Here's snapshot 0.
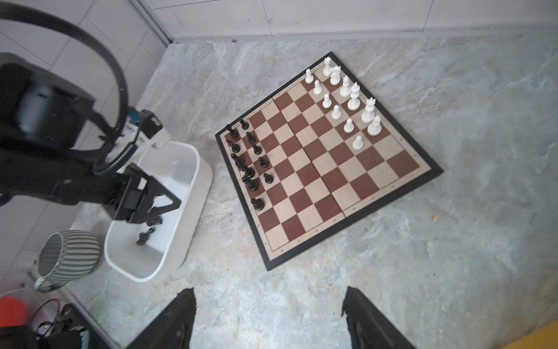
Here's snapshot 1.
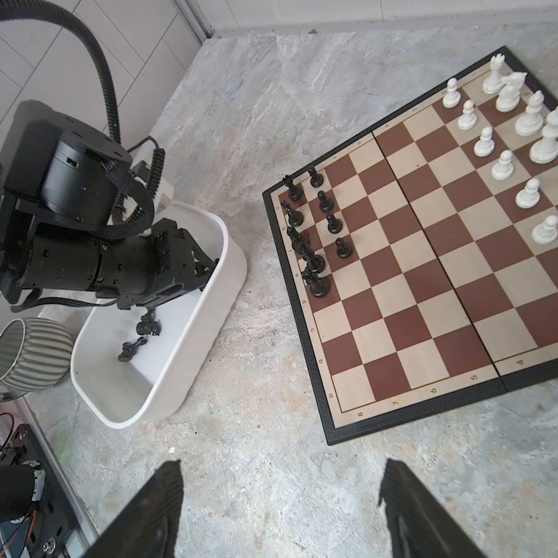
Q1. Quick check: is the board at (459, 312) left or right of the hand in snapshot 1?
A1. Right.

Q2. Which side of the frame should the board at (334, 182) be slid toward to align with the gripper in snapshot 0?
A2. Left.

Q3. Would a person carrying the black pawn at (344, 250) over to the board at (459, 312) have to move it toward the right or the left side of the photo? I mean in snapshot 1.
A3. Right.

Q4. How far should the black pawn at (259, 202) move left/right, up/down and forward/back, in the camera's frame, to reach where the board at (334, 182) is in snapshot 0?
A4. 12.4 cm to the right; 3.2 cm up; 2.2 cm back.

